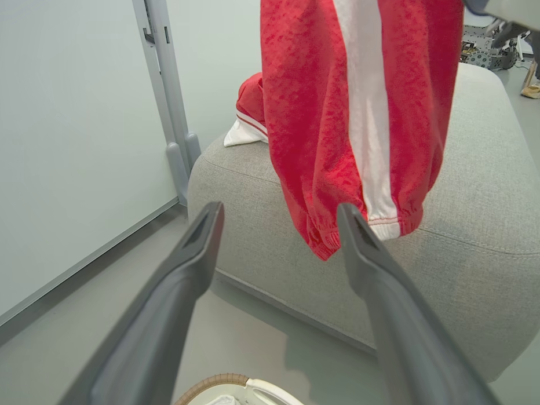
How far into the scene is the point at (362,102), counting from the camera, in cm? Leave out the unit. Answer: 18.5
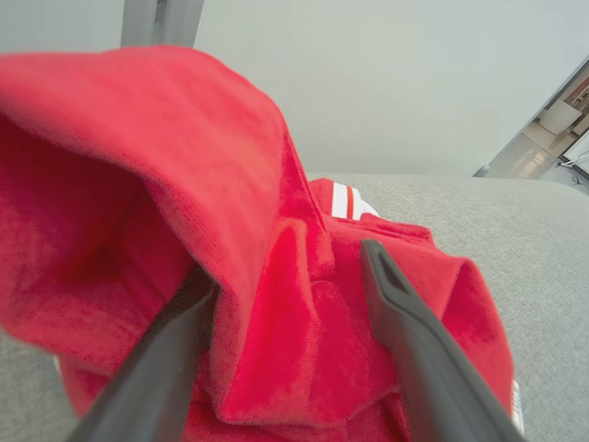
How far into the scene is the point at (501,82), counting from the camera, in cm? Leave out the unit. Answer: 71.6
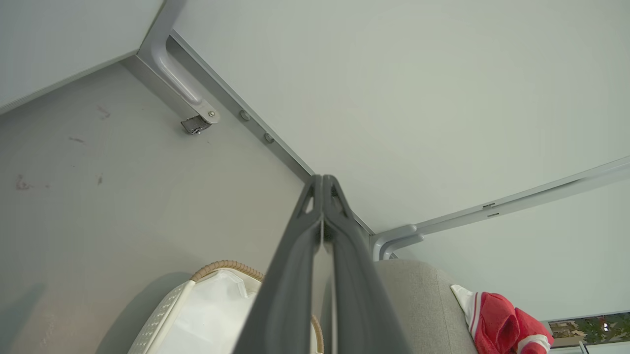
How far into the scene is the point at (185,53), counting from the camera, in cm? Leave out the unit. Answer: 63.0
